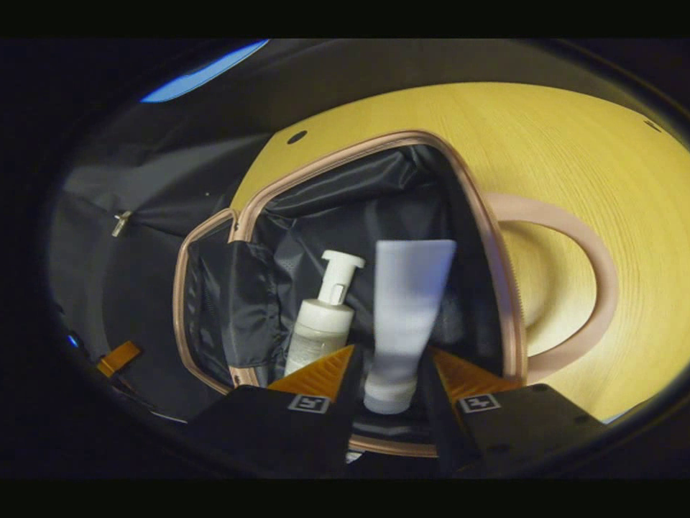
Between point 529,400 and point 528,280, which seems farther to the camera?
point 528,280

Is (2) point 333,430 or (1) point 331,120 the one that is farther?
(1) point 331,120

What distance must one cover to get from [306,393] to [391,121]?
0.439 meters

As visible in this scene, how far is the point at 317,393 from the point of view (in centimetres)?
8.1

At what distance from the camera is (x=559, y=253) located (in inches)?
5.11

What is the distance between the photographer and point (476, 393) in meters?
0.065

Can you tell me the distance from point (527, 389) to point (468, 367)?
44 millimetres

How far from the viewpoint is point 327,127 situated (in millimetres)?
414

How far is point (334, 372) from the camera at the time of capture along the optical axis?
0.105 metres

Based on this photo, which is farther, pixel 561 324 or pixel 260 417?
pixel 561 324

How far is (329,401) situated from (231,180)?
0.685m

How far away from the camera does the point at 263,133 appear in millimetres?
457

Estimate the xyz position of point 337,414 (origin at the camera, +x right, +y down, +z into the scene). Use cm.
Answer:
(-0.7, 6.6, 6.2)

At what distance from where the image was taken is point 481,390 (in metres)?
0.066

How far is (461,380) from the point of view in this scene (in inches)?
3.14

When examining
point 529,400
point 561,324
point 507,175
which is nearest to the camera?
point 529,400

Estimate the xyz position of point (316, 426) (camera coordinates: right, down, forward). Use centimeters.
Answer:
(-1.4, 6.4, 5.2)

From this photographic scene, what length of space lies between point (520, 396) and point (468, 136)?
0.324 m

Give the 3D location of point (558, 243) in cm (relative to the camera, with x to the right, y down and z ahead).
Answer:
(20.5, -2.5, 13.1)

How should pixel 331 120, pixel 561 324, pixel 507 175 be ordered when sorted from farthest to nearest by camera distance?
pixel 331 120 → pixel 507 175 → pixel 561 324

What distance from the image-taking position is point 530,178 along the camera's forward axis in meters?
0.160

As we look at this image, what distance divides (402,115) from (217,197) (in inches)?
22.60

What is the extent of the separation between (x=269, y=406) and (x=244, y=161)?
66.0 cm
